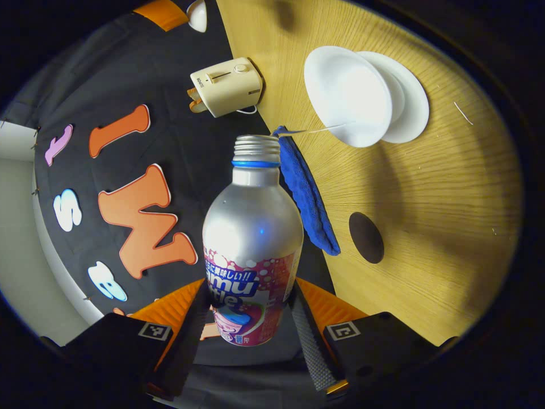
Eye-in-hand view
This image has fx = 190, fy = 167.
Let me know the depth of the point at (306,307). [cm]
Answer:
Somewhere near 9.6 cm.
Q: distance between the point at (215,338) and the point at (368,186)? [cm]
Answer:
My estimate is 73.8 cm.
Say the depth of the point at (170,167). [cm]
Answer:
Around 50.4 cm.
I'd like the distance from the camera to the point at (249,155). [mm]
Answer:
Estimated at 93 mm.
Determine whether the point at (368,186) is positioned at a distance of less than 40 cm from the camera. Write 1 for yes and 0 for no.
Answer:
1
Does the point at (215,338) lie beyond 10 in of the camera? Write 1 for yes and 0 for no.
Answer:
1
